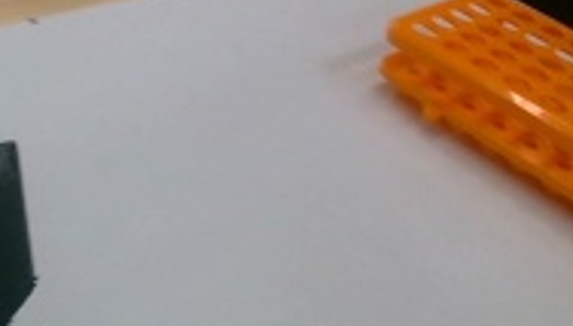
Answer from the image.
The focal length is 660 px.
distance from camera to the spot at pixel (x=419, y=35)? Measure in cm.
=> 41 cm, roughly.
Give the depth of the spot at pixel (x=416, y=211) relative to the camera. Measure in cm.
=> I'd estimate 35 cm.
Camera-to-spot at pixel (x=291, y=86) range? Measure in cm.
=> It's 42 cm away.
